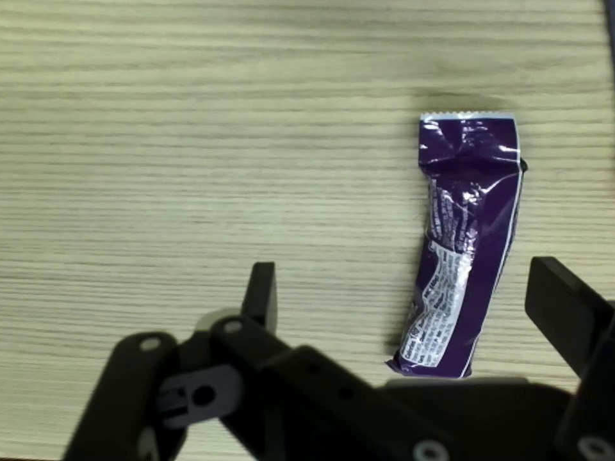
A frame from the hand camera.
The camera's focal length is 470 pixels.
The estimated distance from the purple-wrapped bar at x=464, y=255 to pixel x=491, y=394 is 0.116 m.
The actual distance between pixel x=455, y=127 and pixel x=451, y=260 is close to 0.057 m.
Of the purple-wrapped bar at x=464, y=255 and pixel x=10, y=207, the camera is closer to the purple-wrapped bar at x=464, y=255.
Looking through the camera, pixel x=375, y=130 is about 0.207 m away.
Pixel x=571, y=282 appears at a camera distance of 0.134 m.
